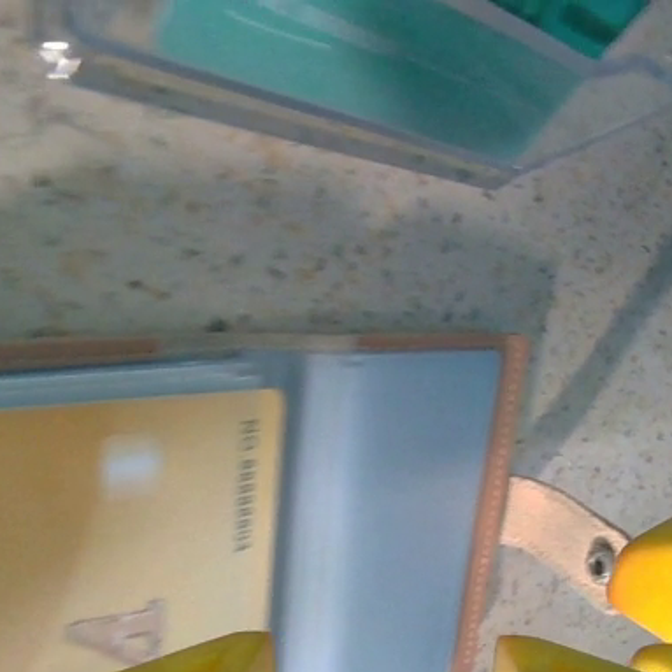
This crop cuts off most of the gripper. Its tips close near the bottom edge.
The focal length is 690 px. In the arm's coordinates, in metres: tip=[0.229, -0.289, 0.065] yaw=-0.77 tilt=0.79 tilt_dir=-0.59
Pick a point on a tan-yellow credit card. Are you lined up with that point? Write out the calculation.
Tan-yellow credit card: at (74, 527)
Where the gripper would land if lowered vertically: (220, 558)
Gap right in the picture ≈ -0.024 m
Gap up in the picture ≈ 0.015 m
Picture right, in the arm's axes = (cos(yaw), sin(yaw)) = (cos(-0.77), sin(-0.77)) = (0.718, -0.696)
Picture up, in the arm's axes = (-sin(yaw), cos(yaw)) = (0.696, 0.718)
Move = gap right * picture right + gap up * picture up = -0.024 * (0.718, -0.696) + 0.015 * (0.696, 0.718) = (-0.007, 0.027) m
New position = tip + move = (0.229, -0.289) + (-0.007, 0.027) = (0.222, -0.262) m
Distance to move = sqrt((-0.007)^2 + 0.027^2) = 0.028 m
Lined up (within 0.02 m)? 0.028 >= 0.02, so no
